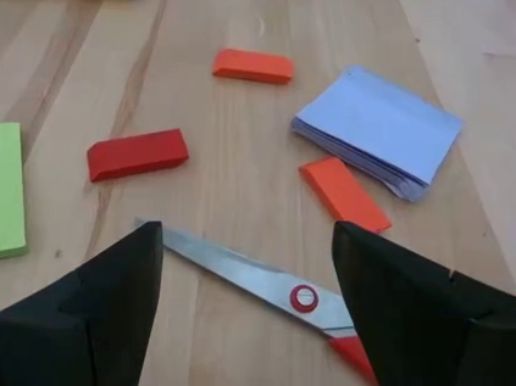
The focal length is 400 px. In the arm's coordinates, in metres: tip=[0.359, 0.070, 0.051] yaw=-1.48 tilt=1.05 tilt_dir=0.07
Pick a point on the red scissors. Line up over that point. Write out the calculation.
Red scissors: pixel (237, 269)
Spot straight below the gripper: (228, 315)
Error right in the picture ≈ 0.004 m
Error up in the picture ≈ 0.019 m
Picture right, in the arm's axes = (cos(yaw), sin(yaw)) = (cos(-1.48), sin(-1.48)) = (0.091, -0.996)
Picture up, in the arm's axes = (-sin(yaw), cos(yaw)) = (0.996, 0.091)
Move = error right · picture right + error up · picture up = 0.004 · (0.091, -0.996) + 0.019 · (0.996, 0.091) = (0.019, -0.002) m
New position = tip + move = (0.359, 0.070) + (0.019, -0.002) = (0.378, 0.068) m
Length of the move = √(0.019² + (-0.002)²) = 0.019 m
Lined up before the move (within 0.02 m)? 0.019 < 0.02, so yes
